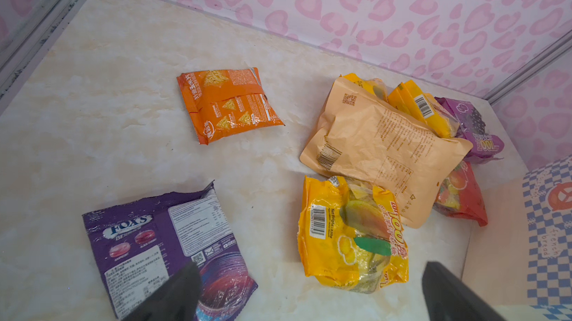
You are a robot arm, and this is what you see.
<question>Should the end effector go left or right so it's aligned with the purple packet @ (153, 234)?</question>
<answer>From what I can see, left.</answer>
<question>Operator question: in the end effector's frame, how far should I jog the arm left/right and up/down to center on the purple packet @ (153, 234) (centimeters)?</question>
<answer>Shift 17.3 cm left and 11.5 cm down.</answer>
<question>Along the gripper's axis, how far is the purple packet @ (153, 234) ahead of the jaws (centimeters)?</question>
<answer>13.0 cm forward.</answer>
